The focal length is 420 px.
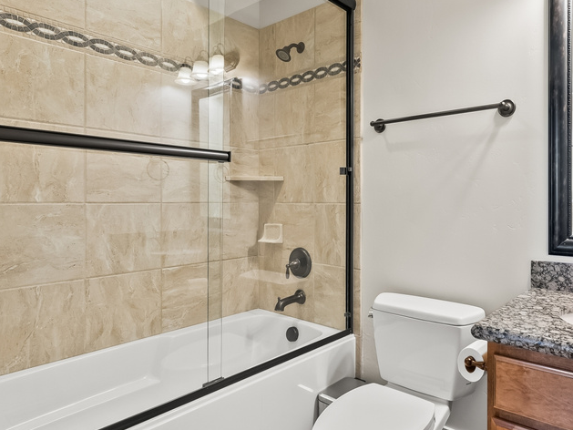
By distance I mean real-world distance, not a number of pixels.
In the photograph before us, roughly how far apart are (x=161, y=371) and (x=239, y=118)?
1.08 metres

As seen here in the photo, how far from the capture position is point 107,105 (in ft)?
5.90

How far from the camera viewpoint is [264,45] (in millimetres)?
1805

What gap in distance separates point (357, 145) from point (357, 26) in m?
0.59

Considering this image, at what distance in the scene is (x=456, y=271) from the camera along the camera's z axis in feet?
5.52

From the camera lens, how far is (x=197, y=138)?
5.79 ft

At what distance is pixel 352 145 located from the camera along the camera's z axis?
208cm

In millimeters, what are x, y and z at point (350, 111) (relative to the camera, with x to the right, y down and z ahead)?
(322, -516, 2062)

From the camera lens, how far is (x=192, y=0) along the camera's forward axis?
1.69 m

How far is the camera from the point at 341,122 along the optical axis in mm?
2056

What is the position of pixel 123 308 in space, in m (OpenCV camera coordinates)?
(-0.67, 0.39, 1.96)

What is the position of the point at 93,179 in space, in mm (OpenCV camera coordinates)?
(-746, -149, 1816)

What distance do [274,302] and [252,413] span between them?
0.44 meters

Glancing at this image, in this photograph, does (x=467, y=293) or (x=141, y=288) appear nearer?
(x=467, y=293)

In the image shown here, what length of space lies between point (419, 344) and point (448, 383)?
0.17 metres

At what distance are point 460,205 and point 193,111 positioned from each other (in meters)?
1.15

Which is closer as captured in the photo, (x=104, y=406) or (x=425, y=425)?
(x=425, y=425)

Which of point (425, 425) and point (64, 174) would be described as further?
point (64, 174)

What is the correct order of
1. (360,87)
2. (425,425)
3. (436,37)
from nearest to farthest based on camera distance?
1. (425,425)
2. (436,37)
3. (360,87)

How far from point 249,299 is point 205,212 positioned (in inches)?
16.1

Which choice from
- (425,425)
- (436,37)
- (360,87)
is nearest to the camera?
(425,425)

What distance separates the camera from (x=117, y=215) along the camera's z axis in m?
1.89

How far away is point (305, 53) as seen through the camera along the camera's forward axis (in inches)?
77.0
